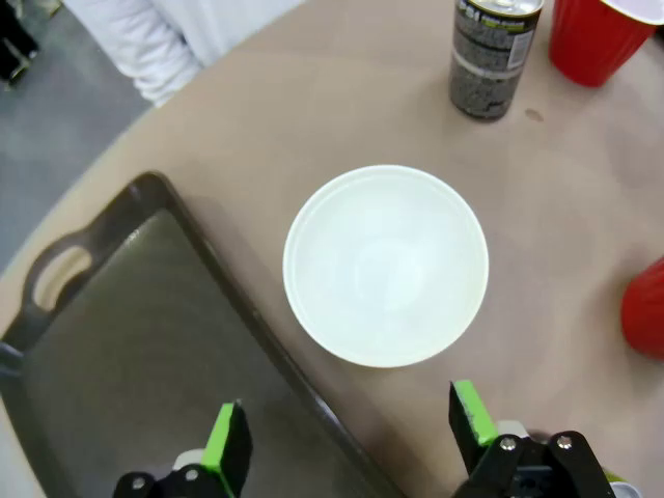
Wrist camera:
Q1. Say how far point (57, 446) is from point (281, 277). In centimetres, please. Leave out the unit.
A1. 27.6

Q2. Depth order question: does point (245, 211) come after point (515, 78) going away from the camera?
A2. yep

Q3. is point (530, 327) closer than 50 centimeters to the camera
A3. yep

